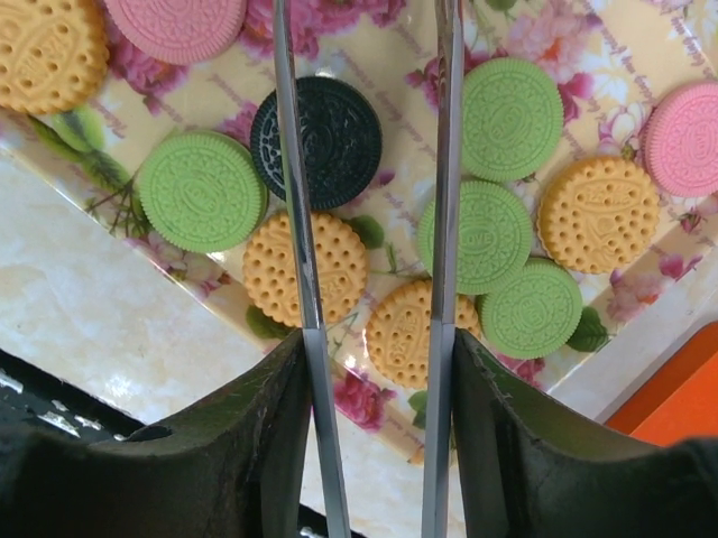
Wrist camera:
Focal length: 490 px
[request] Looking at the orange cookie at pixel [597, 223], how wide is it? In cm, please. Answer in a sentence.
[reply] To grasp the orange cookie at pixel [597, 223], the gripper must open about 4.9 centimetres.
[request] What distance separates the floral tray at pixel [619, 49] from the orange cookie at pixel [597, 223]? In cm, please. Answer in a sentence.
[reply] The vector from the floral tray at pixel [619, 49] to the orange cookie at pixel [597, 223] has a length of 6.7 centimetres.
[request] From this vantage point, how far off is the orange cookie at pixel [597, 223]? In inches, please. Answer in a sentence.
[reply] Measured from the camera, the orange cookie at pixel [597, 223] is 7.6 inches away.
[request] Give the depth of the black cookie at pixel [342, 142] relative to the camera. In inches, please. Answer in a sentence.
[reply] The black cookie at pixel [342, 142] is at a depth of 6.8 inches.
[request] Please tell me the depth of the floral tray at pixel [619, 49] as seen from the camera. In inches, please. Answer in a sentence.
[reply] Looking through the camera, the floral tray at pixel [619, 49] is about 7.2 inches away.
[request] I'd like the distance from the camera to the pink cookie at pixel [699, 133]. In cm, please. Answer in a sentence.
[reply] The pink cookie at pixel [699, 133] lies at roughly 19.0 centimetres from the camera.
